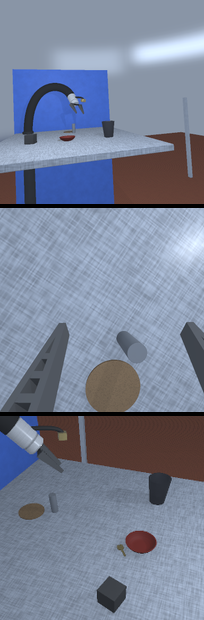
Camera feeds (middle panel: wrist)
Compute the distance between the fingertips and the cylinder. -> 9.3cm
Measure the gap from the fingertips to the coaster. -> 19.8cm
